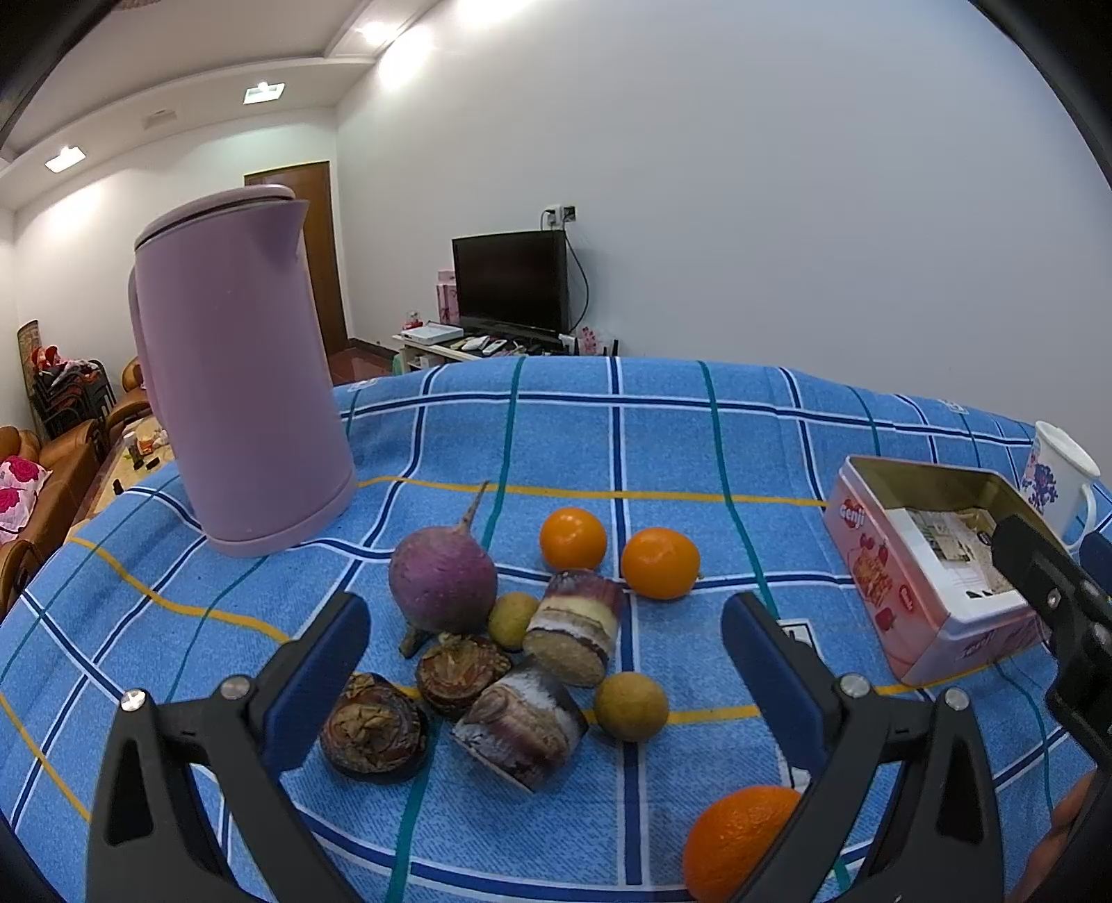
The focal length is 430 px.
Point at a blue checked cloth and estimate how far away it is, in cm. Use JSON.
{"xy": [557, 431], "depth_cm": 31.4}
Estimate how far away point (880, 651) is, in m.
0.156
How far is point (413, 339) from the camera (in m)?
2.127
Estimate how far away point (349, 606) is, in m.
0.095
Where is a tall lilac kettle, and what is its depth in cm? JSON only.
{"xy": [237, 380], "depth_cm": 19.7}
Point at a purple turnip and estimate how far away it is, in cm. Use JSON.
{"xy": [442, 575], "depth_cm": 16.8}
